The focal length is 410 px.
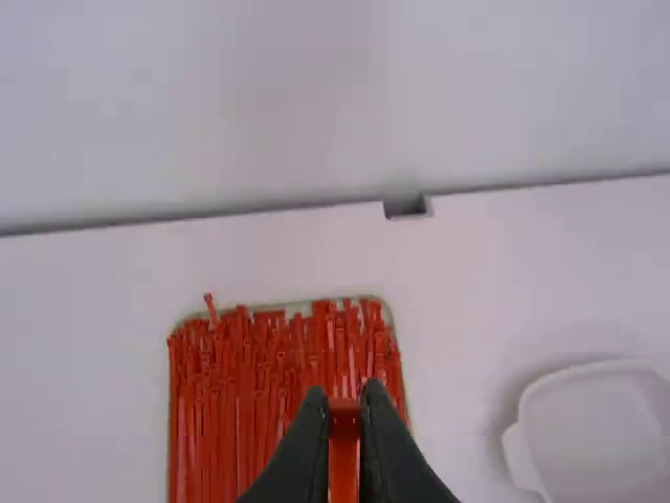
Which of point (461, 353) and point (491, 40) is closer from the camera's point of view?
point (491, 40)

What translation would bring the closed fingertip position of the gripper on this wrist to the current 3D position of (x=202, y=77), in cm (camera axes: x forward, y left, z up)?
(26.9, 12.7, 19.4)

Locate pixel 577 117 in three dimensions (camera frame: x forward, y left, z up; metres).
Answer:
(0.483, -0.278, 0.164)

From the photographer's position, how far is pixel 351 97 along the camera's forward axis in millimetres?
409

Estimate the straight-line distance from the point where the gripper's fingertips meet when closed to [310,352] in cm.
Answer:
38.6

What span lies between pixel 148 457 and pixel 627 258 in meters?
0.635

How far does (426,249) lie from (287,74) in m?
0.279

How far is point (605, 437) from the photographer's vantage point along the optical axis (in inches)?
17.88

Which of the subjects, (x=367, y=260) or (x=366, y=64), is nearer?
(x=366, y=64)

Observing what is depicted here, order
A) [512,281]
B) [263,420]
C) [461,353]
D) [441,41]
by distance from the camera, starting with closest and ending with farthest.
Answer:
[441,41], [263,420], [461,353], [512,281]

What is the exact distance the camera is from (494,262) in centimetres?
53.4

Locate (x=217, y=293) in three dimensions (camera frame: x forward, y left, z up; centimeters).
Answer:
(50.3, 15.6, -4.7)

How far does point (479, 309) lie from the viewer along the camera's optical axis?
509 millimetres

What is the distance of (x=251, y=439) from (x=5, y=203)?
41.1 centimetres

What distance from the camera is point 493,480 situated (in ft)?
1.433

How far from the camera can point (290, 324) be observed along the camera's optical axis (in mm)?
487

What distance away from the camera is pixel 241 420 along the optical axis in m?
0.438

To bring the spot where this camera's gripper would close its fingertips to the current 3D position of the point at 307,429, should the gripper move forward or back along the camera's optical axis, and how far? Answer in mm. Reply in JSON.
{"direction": "back", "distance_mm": 25}

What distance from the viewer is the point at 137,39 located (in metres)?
0.321

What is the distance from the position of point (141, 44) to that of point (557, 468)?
57.6 centimetres

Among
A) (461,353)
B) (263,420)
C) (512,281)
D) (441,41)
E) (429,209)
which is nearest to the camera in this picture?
(441,41)

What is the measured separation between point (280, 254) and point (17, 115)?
29.7 cm

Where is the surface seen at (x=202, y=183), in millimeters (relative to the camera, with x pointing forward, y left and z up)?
(511, 177, 90)

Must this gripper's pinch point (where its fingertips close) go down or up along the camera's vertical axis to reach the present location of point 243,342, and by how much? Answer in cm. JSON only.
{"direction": "down", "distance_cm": 6.5}

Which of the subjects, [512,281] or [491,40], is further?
[512,281]

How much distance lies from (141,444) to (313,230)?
1.032 feet

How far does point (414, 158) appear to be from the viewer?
52.0cm
